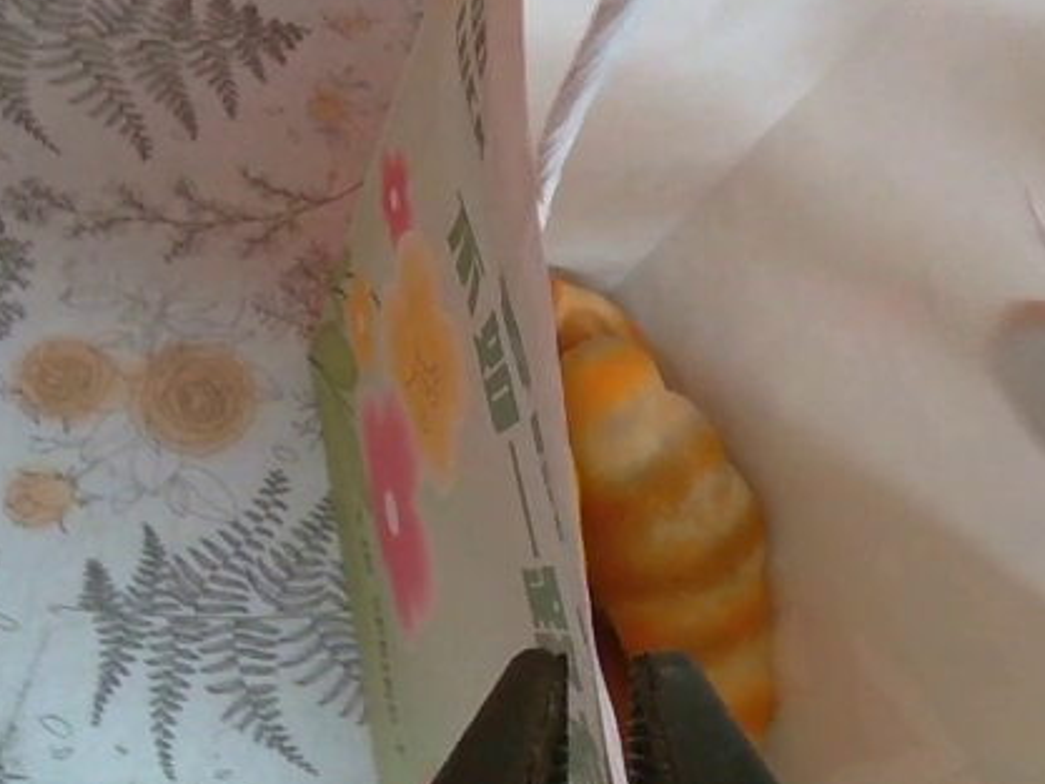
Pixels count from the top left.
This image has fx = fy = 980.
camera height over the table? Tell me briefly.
The lens's height over the table is 13.6 in.
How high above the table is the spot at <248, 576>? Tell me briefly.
Measured up from the table, the spot at <248, 576> is at 0.0 in.
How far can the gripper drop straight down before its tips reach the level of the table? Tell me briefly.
The fingertips are 10.0 in off the table.
